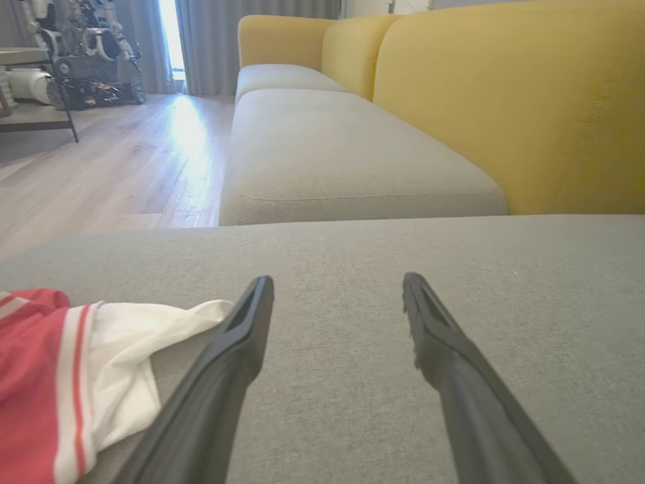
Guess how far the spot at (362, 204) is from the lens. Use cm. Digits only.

58.3

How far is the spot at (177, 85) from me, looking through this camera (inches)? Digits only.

129.5

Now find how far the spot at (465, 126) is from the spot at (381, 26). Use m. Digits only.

0.941

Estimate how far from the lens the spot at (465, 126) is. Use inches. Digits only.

32.9

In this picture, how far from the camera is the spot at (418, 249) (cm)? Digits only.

34.9

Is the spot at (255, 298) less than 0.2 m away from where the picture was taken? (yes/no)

Yes

